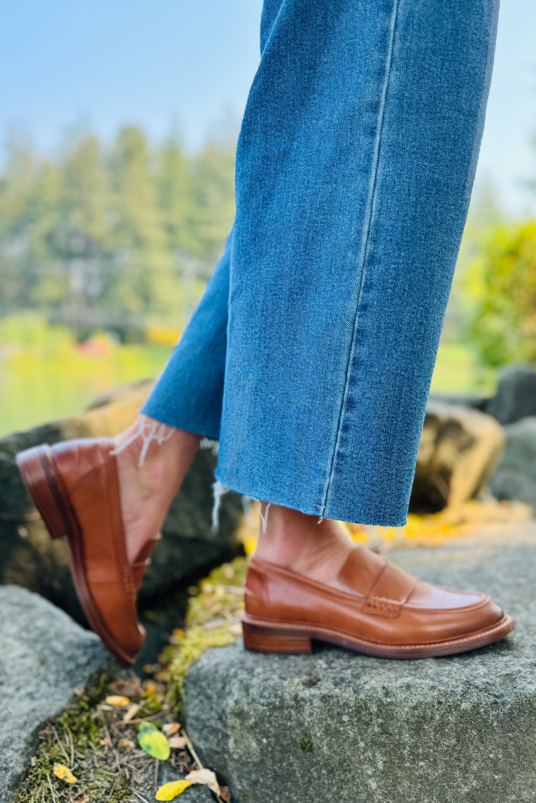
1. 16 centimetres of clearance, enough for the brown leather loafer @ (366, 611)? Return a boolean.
true
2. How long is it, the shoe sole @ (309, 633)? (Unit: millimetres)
254 millimetres
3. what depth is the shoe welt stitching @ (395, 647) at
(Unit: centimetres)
76.0 centimetres
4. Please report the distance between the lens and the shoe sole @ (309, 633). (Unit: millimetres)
790 millimetres
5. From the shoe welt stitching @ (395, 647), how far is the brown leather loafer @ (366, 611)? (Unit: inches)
1.7 inches
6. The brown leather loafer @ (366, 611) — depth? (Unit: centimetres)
76.4 centimetres
